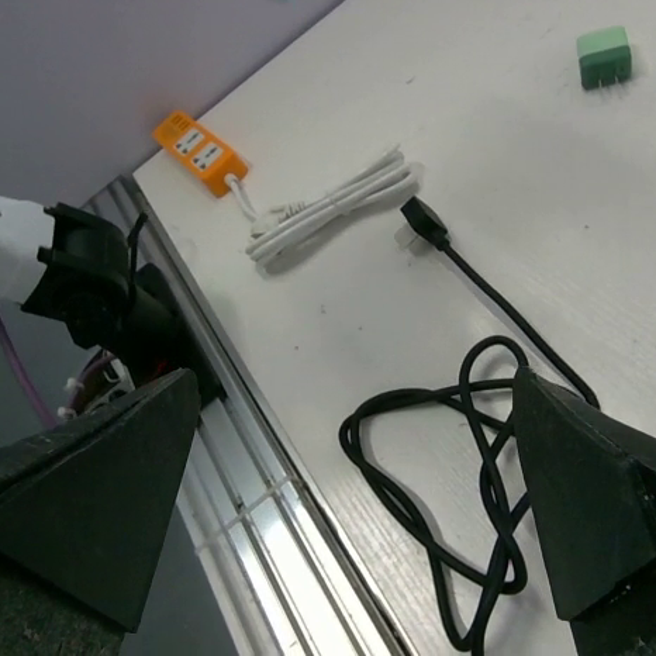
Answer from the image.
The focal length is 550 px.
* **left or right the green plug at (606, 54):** right
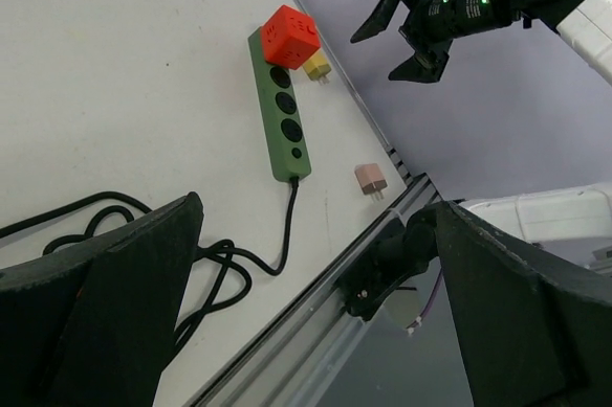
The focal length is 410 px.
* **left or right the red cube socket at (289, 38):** left
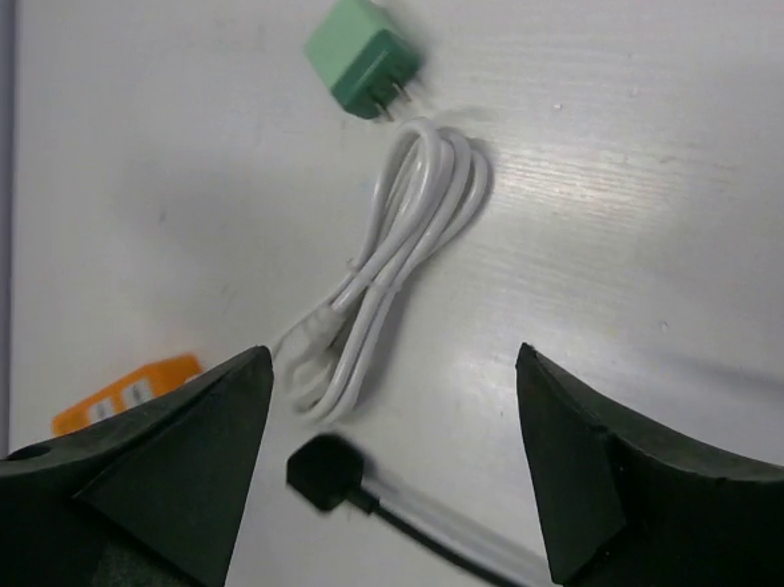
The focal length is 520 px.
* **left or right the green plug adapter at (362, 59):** left
